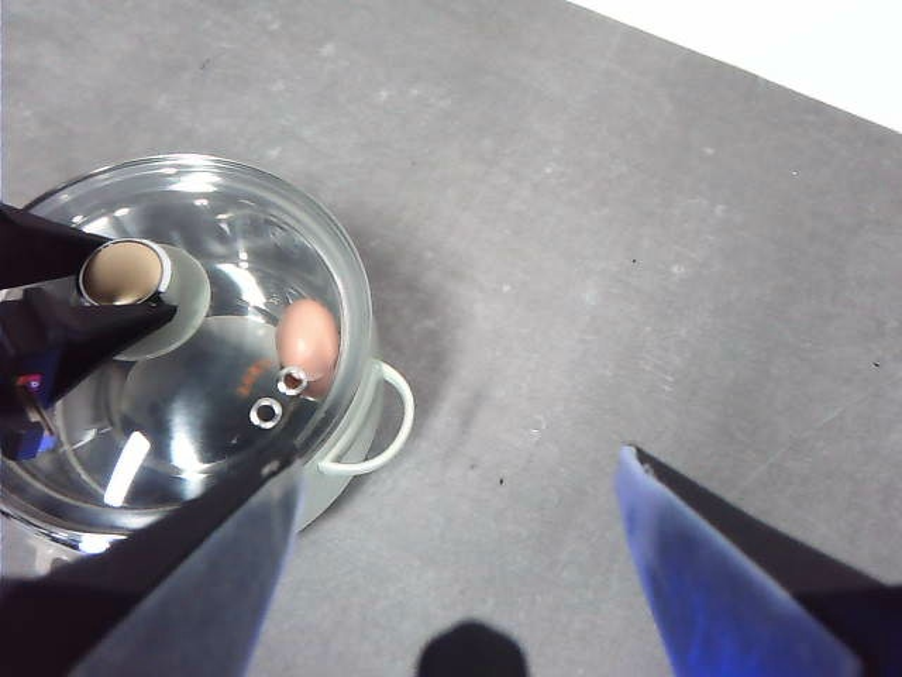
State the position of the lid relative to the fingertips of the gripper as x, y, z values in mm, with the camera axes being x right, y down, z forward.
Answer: -202, 28, 315
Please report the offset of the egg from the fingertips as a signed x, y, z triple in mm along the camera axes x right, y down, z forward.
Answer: -105, -30, 298
